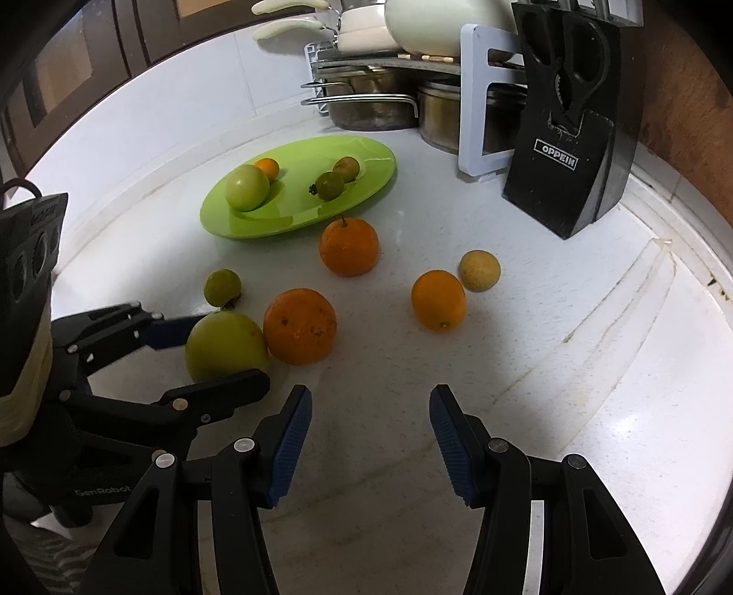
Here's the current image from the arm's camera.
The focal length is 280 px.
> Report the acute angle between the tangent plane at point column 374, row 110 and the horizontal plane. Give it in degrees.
82
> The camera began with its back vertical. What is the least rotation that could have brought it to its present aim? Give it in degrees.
51
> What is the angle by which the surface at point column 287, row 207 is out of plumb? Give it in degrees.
87
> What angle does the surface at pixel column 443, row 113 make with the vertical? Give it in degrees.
4
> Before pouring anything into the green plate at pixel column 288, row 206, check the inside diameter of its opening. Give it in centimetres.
19.9
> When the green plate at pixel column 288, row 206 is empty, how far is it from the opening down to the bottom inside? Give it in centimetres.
1.6
